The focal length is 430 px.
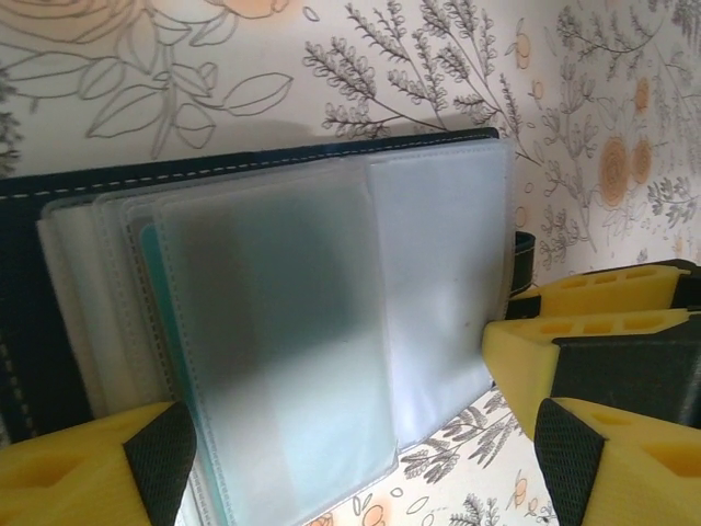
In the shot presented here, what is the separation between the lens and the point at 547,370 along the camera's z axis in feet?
0.41

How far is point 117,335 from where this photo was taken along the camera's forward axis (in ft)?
0.28

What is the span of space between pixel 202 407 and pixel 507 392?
0.329 feet

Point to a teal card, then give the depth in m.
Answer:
(168, 312), 0.089 m

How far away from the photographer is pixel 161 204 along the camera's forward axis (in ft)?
0.28

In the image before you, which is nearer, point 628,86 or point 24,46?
point 24,46

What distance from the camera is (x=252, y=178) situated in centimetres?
10.1

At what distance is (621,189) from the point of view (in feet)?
0.81

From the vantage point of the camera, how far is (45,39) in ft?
0.26

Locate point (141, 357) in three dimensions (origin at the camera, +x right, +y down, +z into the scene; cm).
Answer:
(-4.4, 2.0, 8.9)

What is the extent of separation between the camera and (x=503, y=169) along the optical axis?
0.509 feet

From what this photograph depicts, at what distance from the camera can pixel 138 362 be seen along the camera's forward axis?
0.09 m

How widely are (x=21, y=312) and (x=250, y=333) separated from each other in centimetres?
4.4

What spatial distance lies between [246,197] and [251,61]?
0.117 ft

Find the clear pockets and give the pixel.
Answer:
[286, 330]

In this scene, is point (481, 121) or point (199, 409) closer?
point (199, 409)

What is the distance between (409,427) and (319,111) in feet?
0.34

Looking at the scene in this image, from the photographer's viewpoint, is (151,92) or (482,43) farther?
(482,43)

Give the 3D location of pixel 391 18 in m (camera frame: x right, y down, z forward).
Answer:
(0.011, -0.075, 0.129)
